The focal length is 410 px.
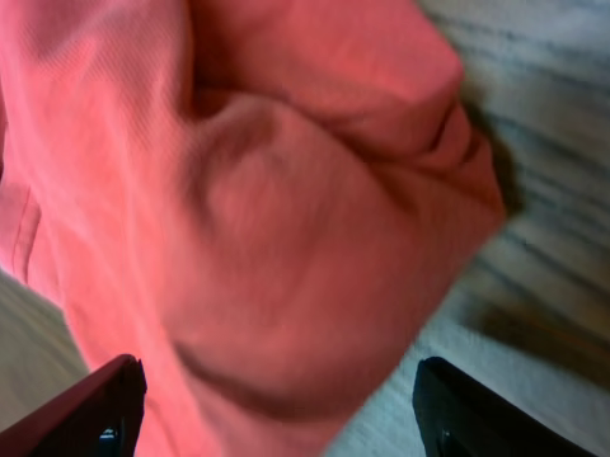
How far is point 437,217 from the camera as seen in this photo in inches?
3.79

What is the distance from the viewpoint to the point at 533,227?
0.330 feet

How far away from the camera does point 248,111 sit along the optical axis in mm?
93

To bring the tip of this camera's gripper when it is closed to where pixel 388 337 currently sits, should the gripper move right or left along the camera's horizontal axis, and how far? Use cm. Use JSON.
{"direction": "right", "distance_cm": 2.6}

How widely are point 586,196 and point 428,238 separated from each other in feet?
0.116

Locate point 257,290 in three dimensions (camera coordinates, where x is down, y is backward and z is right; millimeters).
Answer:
(14, -92, -11)

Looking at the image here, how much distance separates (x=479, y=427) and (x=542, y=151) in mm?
63

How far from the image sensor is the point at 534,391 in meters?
0.106

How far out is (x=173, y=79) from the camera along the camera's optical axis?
93 mm

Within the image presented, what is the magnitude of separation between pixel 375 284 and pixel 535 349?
0.151ft

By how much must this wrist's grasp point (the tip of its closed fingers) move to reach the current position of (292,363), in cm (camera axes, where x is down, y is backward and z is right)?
(-0.3, -0.1, 0.3)

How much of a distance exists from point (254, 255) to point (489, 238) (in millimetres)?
59

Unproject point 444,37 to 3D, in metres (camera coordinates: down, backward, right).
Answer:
(-0.047, -0.102, 0.034)

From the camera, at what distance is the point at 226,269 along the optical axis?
0.296 feet

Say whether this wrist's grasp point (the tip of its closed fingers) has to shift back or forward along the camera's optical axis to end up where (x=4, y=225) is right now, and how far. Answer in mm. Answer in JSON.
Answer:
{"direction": "forward", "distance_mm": 79}

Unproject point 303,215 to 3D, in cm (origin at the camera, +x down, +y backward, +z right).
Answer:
(-0.3, -8.9, -0.1)

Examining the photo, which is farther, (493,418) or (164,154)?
(164,154)

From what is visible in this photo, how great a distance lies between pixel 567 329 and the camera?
0.101m

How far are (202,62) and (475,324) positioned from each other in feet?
0.328

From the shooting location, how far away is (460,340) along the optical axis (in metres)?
0.113

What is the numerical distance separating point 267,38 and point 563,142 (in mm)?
75

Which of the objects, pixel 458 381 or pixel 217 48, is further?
pixel 217 48

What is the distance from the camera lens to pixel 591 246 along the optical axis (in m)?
0.096

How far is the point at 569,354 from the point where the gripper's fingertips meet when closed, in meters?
0.069

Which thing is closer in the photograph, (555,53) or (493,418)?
(493,418)
